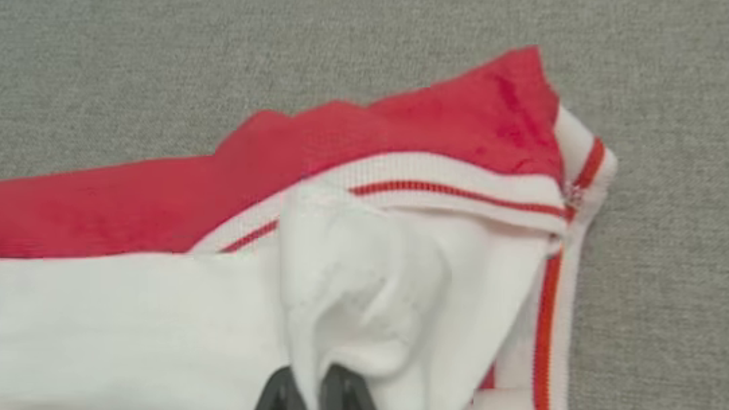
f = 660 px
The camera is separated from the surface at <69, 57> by 25.3 cm.
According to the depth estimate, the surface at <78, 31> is 26.4 cm from the camera.
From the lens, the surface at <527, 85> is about 15.9 cm away.
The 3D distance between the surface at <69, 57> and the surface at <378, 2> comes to 11.6 cm.
